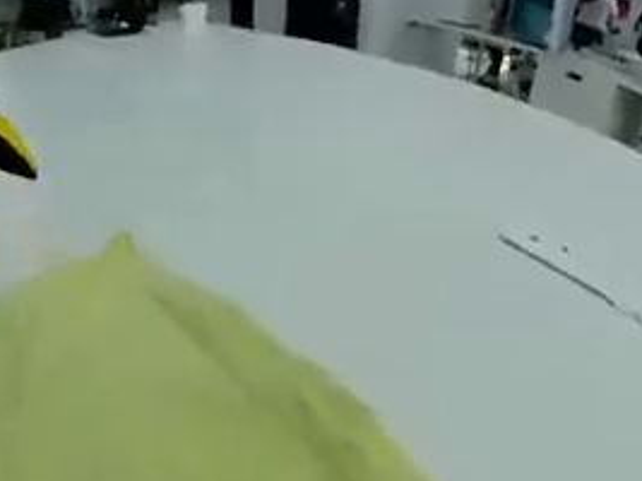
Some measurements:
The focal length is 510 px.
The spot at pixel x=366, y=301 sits 36.7 cm from the camera.
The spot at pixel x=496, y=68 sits 311.6 cm from the camera.
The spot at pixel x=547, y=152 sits 72.7 cm from the camera.
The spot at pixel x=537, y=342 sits 34.3 cm from the camera.
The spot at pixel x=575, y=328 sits 35.9 cm from the camera.
